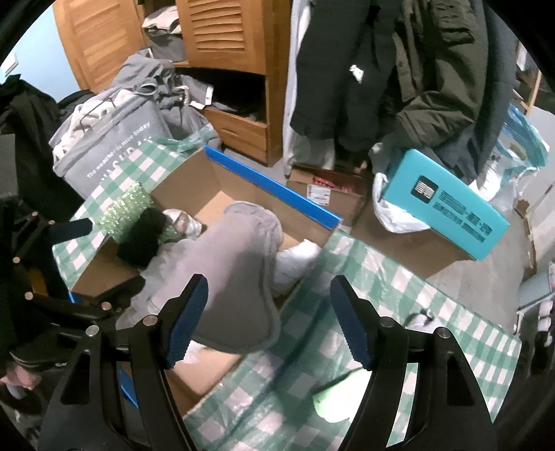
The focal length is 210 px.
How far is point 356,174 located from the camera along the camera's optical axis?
69.7cm

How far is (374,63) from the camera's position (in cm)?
30.9

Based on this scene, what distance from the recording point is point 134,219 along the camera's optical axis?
0.24 metres

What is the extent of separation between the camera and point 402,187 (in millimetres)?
382

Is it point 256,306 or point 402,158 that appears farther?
point 402,158

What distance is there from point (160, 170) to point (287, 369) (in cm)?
45.5

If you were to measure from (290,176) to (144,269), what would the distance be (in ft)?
2.03

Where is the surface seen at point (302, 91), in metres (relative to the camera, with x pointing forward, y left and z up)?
(0.426, -0.078, 0.308)

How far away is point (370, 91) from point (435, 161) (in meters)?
0.20

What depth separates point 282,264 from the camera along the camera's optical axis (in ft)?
0.89

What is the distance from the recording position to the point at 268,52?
46.7 centimetres

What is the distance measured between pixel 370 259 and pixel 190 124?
2.669ft

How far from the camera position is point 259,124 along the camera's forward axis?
2.365 ft

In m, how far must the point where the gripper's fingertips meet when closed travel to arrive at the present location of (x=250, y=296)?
0.06

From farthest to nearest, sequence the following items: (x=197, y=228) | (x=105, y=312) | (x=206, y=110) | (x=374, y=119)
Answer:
(x=206, y=110)
(x=374, y=119)
(x=197, y=228)
(x=105, y=312)

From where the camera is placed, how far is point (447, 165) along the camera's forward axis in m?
0.33

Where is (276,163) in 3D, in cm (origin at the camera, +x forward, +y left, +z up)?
(90.9, -3.2, 26.6)

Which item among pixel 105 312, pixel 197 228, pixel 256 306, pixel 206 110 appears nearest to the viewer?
pixel 105 312

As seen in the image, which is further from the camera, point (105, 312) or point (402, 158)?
point (402, 158)

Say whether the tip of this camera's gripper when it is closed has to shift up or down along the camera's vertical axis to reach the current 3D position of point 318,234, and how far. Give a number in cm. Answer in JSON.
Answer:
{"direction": "up", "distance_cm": 2.4}

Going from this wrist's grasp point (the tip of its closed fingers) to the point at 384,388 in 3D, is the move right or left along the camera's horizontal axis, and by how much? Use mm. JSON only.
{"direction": "right", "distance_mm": 33}

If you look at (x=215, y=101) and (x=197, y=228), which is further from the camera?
(x=215, y=101)

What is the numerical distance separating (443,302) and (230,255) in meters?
0.34

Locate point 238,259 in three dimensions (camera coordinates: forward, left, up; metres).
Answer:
(0.196, 0.029, -0.033)

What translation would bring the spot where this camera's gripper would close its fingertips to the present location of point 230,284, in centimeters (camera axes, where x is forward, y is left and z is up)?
(4.5, 3.4, -1.4)

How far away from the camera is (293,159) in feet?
2.35

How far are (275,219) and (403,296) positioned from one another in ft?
0.76
